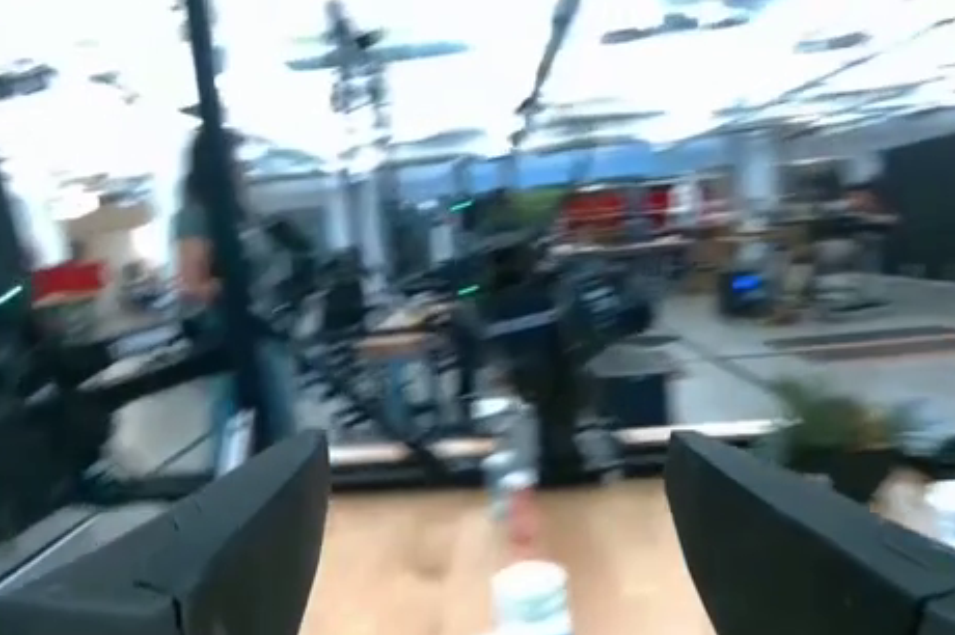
Measured along the approach axis, the fingertips are short of the bottle near (x=532, y=611) by 21.4 cm.
Measured in the wrist cam image, the bottle near (x=532, y=611)'s vertical distance from the end effector's aim line is 21.9 cm down.
Measured sideways from the fingers, the position of the bottle near (x=532, y=611) is 4.3 cm to the right.
